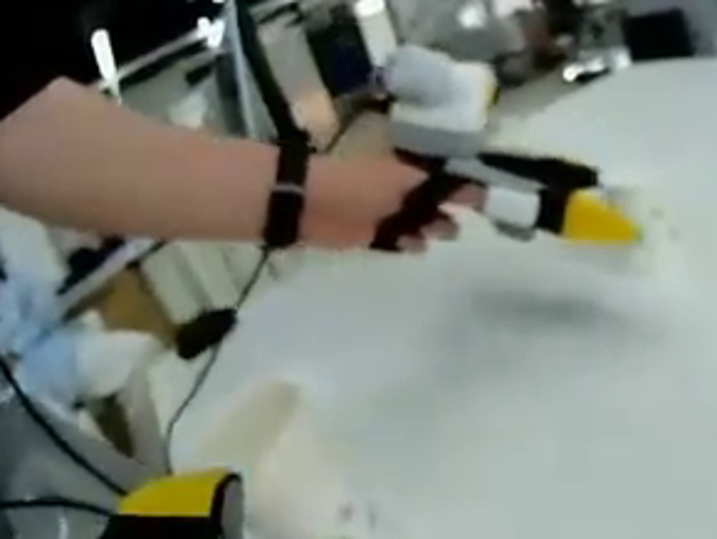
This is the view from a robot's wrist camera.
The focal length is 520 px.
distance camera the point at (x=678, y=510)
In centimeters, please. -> 19.9 cm
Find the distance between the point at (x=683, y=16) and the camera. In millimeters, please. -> 3253 mm
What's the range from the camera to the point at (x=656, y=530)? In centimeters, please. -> 19.7 cm
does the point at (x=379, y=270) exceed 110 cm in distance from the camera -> nope
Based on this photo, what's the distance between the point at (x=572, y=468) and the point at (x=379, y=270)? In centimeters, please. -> 39.2 cm
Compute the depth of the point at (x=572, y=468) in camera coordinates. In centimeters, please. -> 25.8 cm
